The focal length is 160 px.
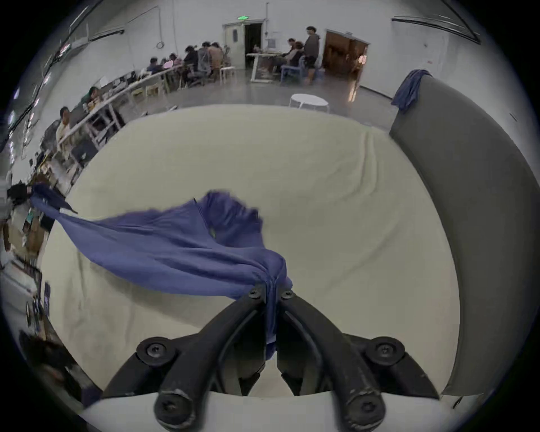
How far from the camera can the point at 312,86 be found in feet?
10.44

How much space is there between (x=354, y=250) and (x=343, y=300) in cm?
11.9

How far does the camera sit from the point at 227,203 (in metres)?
0.36

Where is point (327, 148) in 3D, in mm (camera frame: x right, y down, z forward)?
(216, -253, 543)

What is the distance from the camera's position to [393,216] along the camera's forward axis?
1.269ft

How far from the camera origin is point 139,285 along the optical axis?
0.844 feet

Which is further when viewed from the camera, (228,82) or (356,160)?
(228,82)

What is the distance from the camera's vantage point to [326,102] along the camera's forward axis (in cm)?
105.0

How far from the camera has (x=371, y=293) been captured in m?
0.28

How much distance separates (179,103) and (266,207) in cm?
329.8

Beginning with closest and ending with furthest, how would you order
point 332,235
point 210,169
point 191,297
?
point 191,297
point 332,235
point 210,169

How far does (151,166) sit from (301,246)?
580 millimetres

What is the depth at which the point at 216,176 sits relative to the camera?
44.0cm

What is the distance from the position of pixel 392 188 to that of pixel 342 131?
0.37m

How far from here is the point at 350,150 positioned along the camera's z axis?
551mm

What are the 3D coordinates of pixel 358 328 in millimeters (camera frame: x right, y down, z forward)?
(180, 227, 239)

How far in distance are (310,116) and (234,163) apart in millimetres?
544

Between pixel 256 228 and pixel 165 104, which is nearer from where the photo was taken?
pixel 256 228

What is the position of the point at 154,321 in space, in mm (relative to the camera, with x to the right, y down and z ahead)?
(-240, 219, 227)

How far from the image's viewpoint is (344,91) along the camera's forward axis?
3387mm

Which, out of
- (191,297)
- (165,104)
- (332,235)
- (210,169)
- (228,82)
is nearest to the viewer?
(191,297)

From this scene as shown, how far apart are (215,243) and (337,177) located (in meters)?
0.40

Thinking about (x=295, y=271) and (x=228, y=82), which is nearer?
(x=295, y=271)
